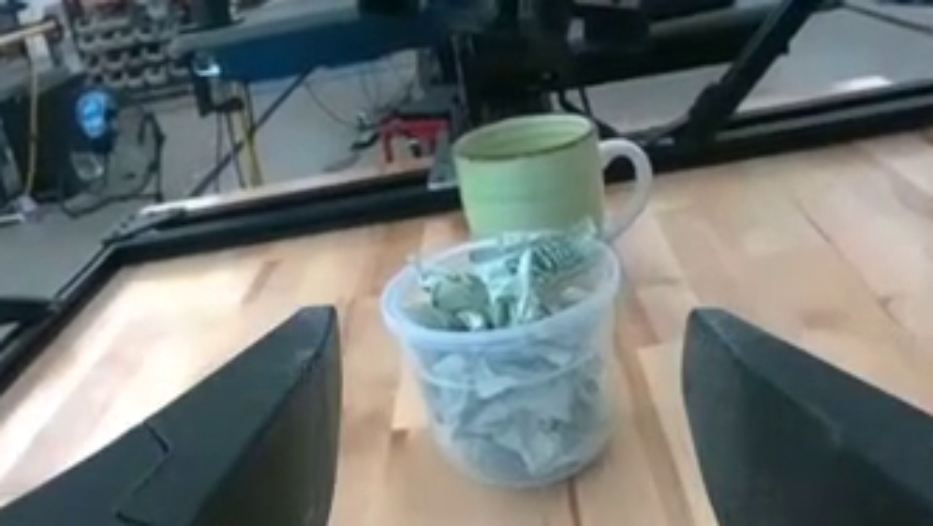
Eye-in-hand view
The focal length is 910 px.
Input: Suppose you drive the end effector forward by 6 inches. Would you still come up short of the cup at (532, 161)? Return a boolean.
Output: True
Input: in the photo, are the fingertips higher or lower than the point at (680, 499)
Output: Higher
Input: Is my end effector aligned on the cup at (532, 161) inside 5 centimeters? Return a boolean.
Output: False
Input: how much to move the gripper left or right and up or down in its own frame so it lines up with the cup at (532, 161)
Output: 1.6 inches right / 3.6 inches down
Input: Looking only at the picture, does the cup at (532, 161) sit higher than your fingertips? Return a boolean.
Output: True
